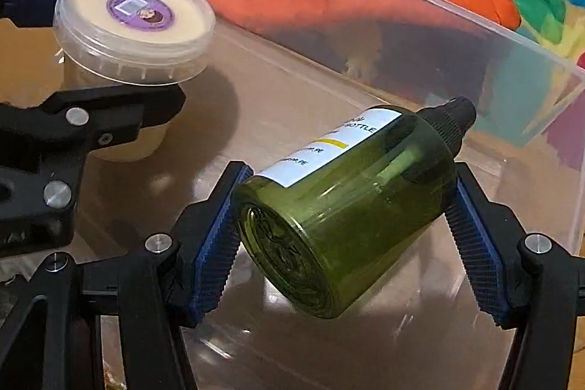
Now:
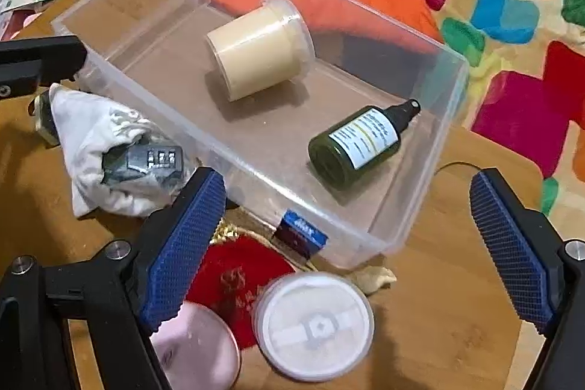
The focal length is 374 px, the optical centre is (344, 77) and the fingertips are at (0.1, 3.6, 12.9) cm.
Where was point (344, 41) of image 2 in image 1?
[382, 31]
